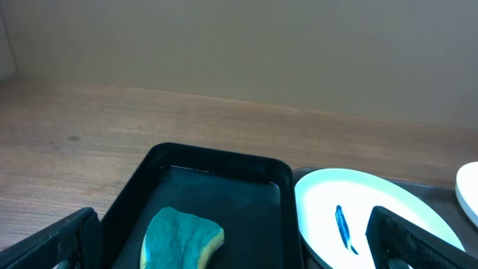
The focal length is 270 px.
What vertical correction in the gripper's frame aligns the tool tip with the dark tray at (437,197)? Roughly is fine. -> 19 cm down
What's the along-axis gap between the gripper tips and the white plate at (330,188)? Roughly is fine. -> 22 cm
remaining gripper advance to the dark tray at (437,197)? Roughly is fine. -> 23 cm
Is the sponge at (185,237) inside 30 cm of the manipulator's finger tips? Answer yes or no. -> Yes
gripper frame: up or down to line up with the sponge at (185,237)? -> Down
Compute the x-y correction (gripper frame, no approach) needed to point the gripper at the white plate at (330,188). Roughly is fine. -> 13 cm right, then 17 cm down
